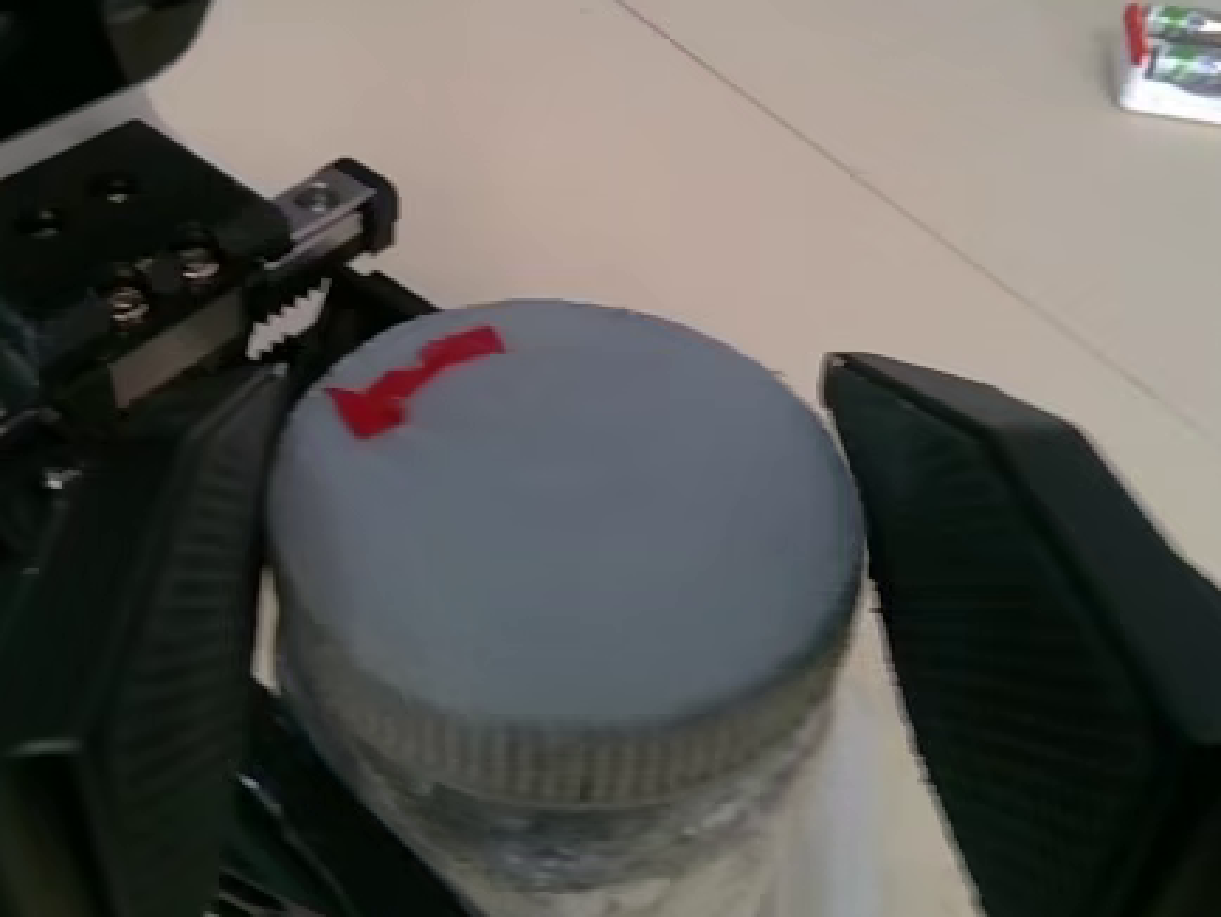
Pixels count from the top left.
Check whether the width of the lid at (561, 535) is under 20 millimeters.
No.
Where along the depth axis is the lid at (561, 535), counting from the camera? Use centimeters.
8.5 centimeters.
